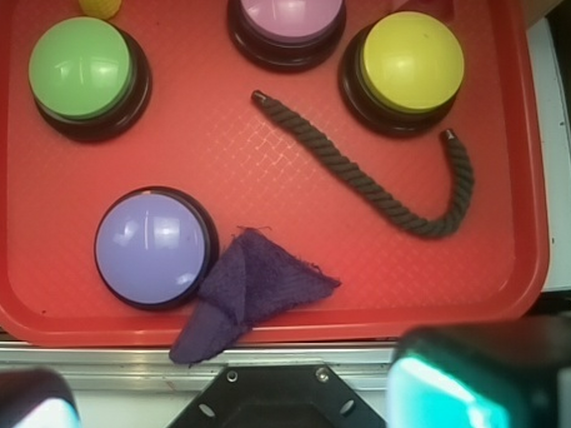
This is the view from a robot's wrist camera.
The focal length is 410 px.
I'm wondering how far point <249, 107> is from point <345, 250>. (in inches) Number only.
4.9
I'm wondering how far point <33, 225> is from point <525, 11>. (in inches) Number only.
16.1
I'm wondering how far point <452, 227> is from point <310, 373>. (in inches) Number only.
5.7
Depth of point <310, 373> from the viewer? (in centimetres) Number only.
26.9
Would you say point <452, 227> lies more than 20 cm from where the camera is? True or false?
True
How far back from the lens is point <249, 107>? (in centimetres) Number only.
30.6
